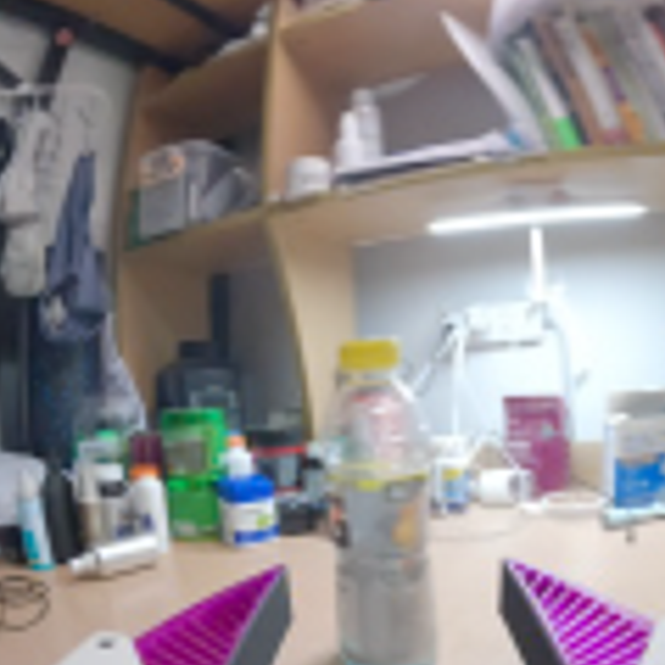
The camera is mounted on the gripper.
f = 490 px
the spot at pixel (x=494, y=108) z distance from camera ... 88.7 cm.
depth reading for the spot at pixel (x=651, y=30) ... 49.1 cm.
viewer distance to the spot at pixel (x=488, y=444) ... 76.7 cm.
